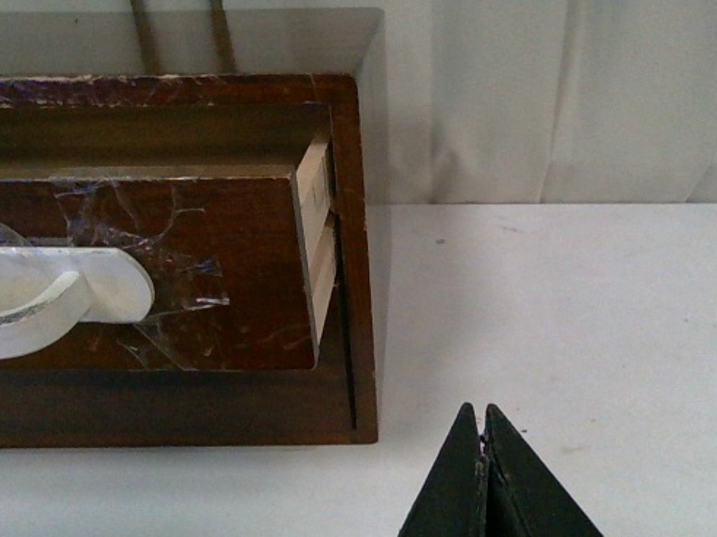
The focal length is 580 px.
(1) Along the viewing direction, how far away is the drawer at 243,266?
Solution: 0.199 m
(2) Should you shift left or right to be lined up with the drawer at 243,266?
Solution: left
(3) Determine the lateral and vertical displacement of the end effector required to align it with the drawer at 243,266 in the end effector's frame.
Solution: 0.068 m to the left; 0.024 m down
